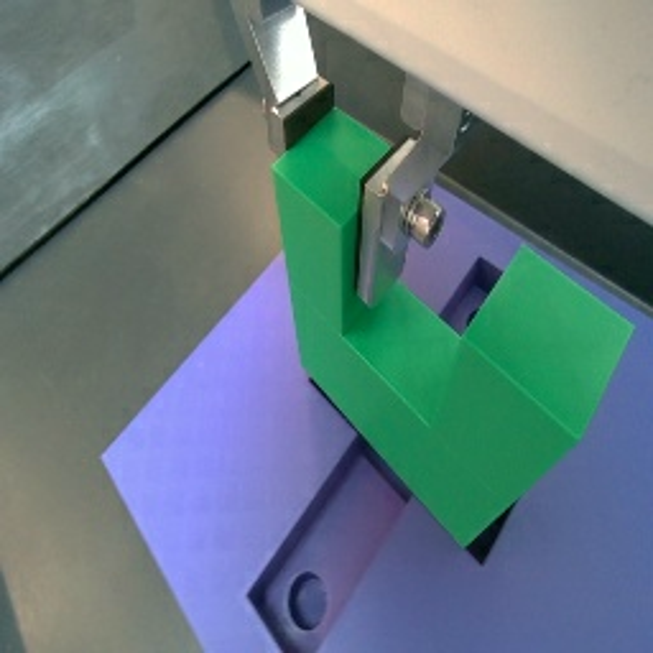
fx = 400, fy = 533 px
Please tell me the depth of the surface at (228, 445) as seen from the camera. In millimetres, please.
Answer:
206 millimetres.
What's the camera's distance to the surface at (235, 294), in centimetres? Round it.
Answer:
32 centimetres.
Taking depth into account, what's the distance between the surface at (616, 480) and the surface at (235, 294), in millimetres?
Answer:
253 millimetres.
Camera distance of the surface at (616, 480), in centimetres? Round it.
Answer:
17 centimetres.
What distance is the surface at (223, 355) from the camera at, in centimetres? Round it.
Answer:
23 centimetres.
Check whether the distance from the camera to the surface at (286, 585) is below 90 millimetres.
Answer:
No.
